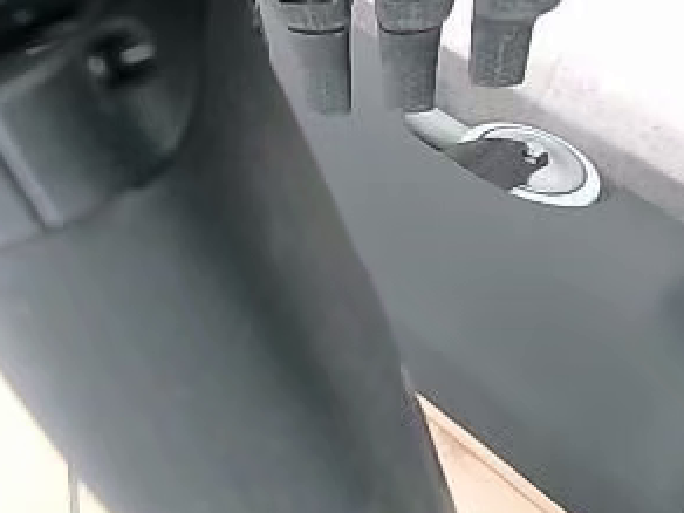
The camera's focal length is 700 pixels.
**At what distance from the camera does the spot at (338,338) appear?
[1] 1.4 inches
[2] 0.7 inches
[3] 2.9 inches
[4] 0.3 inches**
[3] 2.9 inches

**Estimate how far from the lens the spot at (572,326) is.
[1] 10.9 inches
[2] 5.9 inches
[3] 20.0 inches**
[3] 20.0 inches

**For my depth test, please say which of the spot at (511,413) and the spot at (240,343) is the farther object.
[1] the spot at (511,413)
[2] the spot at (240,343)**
[1] the spot at (511,413)

